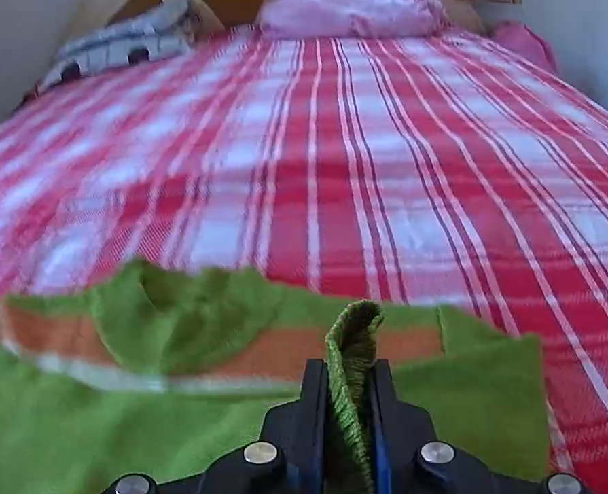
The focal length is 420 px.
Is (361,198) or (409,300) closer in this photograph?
(409,300)

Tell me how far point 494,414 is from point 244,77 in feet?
2.627

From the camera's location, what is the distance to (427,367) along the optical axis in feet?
0.672

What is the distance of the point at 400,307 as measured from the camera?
0.831 feet

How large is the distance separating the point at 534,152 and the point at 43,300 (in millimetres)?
523

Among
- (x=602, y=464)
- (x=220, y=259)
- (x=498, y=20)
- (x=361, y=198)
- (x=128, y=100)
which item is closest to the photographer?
(x=602, y=464)

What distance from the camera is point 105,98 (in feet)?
2.910

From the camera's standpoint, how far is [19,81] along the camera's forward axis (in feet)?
5.394

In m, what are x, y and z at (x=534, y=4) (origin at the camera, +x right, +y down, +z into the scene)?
(0.990, -1.097, 1.407)

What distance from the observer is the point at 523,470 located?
0.494 ft

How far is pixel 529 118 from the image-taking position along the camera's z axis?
1.696ft

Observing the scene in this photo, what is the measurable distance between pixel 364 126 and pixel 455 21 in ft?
4.267

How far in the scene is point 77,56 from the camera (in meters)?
1.262

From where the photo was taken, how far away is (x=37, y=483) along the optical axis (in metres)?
0.167

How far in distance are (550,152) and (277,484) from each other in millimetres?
484

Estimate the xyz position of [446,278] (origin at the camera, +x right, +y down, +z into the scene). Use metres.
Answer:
(0.100, 0.022, 0.281)

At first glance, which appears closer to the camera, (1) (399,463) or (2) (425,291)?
(1) (399,463)

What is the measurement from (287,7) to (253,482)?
1.388m

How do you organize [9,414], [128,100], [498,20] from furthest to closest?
[498,20] > [128,100] > [9,414]

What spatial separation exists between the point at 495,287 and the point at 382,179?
0.174 metres

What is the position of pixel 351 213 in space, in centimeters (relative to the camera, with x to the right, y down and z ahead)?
(4.1, -2.9, 36.1)

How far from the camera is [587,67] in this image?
5.084 ft
